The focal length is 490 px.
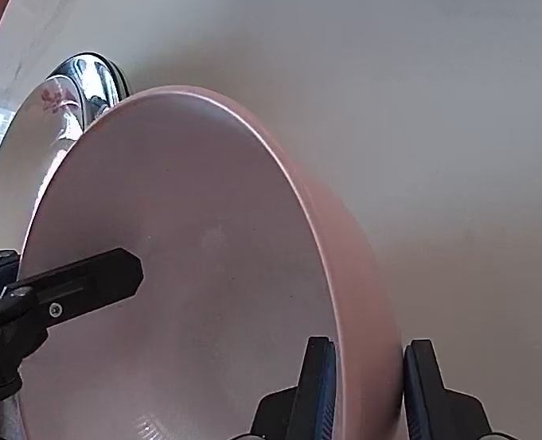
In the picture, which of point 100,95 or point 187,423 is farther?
point 100,95

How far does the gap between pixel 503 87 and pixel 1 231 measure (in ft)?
1.124

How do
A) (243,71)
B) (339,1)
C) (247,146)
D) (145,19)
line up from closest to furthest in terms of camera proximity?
1. (247,146)
2. (339,1)
3. (243,71)
4. (145,19)

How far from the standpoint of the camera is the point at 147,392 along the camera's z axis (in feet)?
0.577

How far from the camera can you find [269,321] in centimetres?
16.7

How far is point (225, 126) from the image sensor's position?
0.146 m

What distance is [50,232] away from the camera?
0.177 m

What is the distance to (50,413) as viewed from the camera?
0.515 ft

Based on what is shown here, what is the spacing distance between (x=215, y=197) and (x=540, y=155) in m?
0.110

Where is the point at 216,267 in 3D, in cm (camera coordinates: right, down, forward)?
(-2.0, 1.7, 17.7)

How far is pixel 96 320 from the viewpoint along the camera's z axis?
0.182 metres

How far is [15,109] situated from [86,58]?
227mm

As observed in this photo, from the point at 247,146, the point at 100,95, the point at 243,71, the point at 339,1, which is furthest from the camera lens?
the point at 100,95

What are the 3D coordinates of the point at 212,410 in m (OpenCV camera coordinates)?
(-0.024, 0.071, 0.174)

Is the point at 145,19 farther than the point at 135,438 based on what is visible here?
Yes

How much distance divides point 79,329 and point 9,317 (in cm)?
4.9

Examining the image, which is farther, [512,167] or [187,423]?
[187,423]

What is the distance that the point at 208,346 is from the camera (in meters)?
0.179

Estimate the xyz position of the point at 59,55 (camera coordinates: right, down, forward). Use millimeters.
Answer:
(-198, -147, 399)

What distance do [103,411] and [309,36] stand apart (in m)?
0.181

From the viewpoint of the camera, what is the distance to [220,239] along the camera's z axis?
173 millimetres

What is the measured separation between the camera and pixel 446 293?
0.510 ft

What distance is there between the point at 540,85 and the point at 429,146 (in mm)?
46
